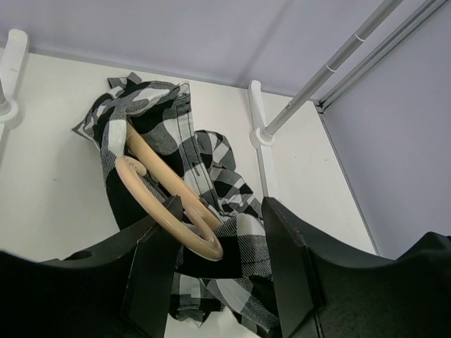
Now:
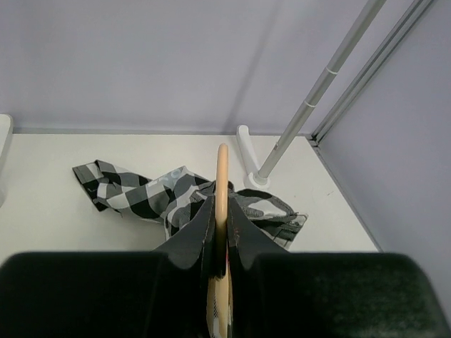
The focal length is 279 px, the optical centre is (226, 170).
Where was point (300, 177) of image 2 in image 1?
[302, 140]
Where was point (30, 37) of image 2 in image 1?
out of view
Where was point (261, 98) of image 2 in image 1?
[279, 56]
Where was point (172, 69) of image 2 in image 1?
[197, 10]
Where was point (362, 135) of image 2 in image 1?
[368, 109]
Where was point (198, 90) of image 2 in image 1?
[218, 36]
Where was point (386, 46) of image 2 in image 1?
[413, 21]
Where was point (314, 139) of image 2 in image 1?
[320, 105]
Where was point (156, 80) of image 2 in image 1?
[179, 19]
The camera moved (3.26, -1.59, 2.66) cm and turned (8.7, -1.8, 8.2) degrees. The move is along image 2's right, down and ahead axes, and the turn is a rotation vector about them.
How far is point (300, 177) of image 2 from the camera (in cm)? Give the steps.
Match in image 1: (302, 140)
Lens distortion: small
Corrected for the turn = (302, 140) rotated by (-8.7, 1.8, -8.2) degrees = (309, 171)
Parallax in x = 309 - 300 = 9 px, too small to triangulate
Depth ≈ 74.6 cm
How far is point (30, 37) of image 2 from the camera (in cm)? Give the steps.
Match in image 1: out of view, so can't triangulate
Depth ≈ 44.2 cm
